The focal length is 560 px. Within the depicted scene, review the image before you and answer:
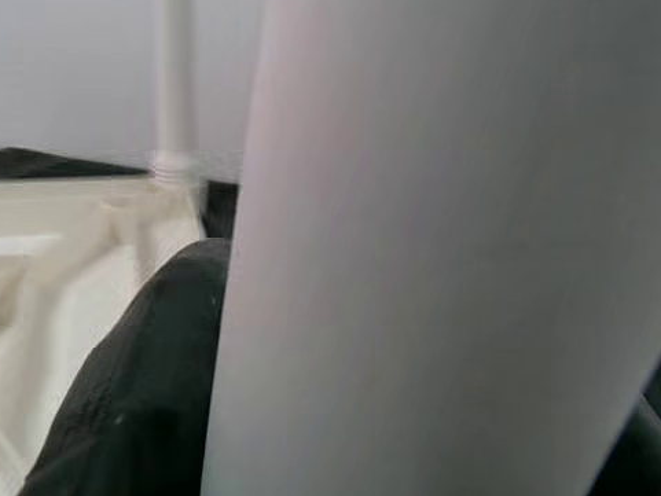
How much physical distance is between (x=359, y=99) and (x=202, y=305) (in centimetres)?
3.2

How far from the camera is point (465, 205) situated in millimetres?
55

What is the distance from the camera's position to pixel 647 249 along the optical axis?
2.31 inches

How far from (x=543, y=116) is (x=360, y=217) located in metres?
0.020

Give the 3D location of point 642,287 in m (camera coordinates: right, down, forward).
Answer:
(0.032, 0.004, 0.061)

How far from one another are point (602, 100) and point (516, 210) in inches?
0.49

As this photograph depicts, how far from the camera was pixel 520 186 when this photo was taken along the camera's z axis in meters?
0.054

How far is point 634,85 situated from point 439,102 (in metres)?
0.017

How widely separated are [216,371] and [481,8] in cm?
4.6

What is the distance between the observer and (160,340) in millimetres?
63

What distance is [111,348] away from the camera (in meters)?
0.062

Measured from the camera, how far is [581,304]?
0.059 m

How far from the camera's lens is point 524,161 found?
53 millimetres

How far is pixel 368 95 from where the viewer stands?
0.054 metres

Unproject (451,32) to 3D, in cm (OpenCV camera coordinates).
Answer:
(1.1, -2.0, 5.0)

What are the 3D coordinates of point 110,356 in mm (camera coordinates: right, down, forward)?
(-25, 12, 61)

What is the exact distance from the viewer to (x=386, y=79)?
0.053 m
